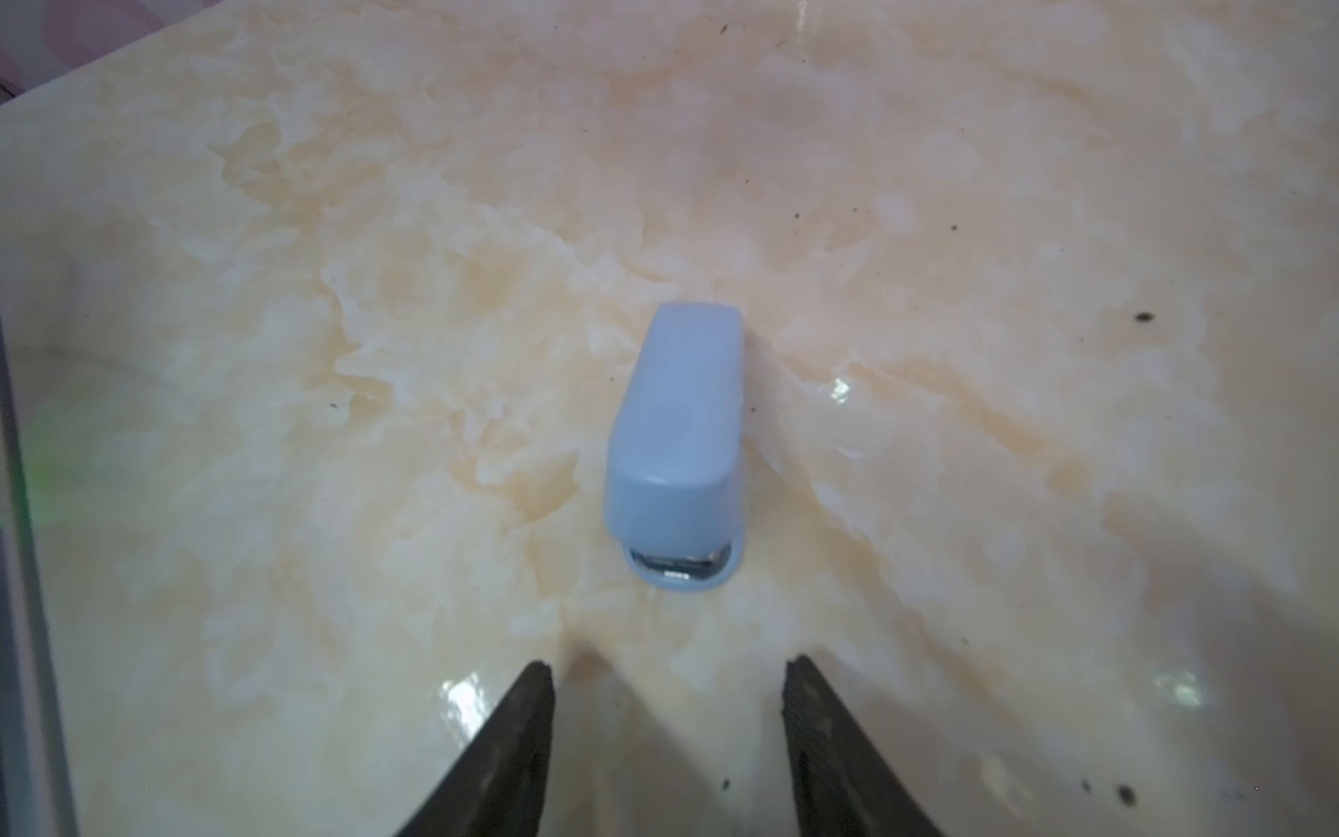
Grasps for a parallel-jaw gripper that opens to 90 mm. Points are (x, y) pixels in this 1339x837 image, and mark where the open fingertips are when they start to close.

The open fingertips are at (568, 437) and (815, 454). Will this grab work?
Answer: Yes

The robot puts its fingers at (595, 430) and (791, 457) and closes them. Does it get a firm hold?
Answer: Yes

